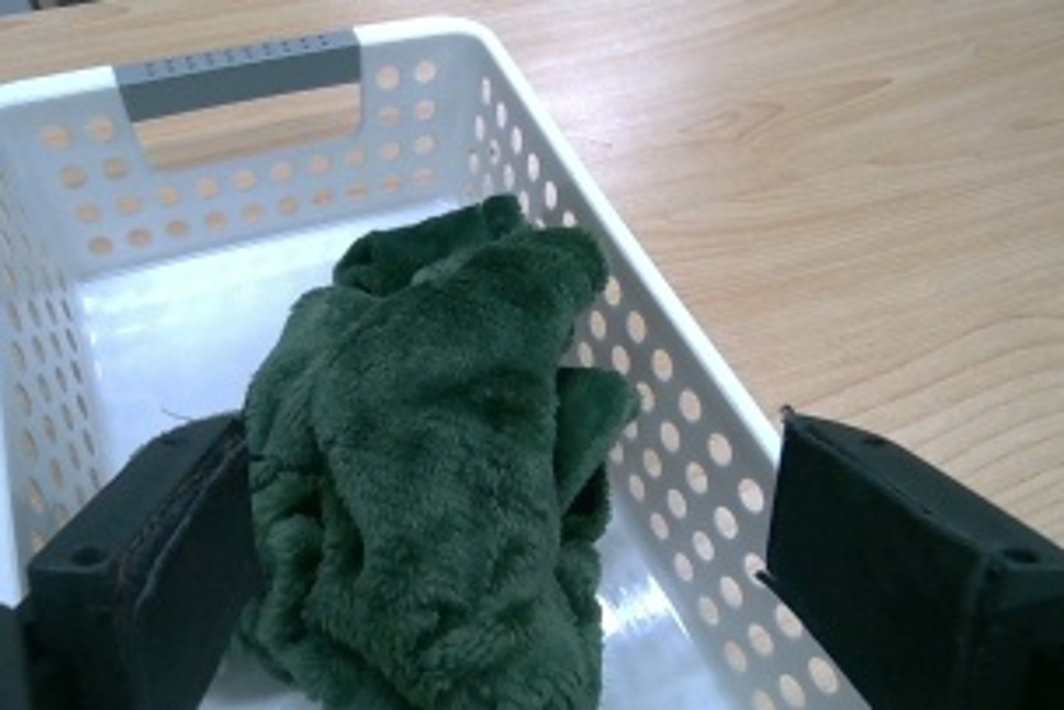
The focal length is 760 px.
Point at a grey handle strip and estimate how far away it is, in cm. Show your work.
Pixel: (204, 78)
Edge pixels: (123, 95), (357, 52)
Size in the image = √((357 - 123)² + (95 - 52)²) = 238 px
Actual size ≈ 7.7 cm
Depth = focal length × actual size / size in the image = 760 × 7.7 / 238 = 24.6 cm
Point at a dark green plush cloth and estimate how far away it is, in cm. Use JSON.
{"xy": [432, 438], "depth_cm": 15.0}
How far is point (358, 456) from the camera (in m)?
0.152
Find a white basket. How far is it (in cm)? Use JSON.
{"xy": [141, 267], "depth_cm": 28.9}
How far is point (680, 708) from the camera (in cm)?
21.5
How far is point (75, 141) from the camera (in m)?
0.243
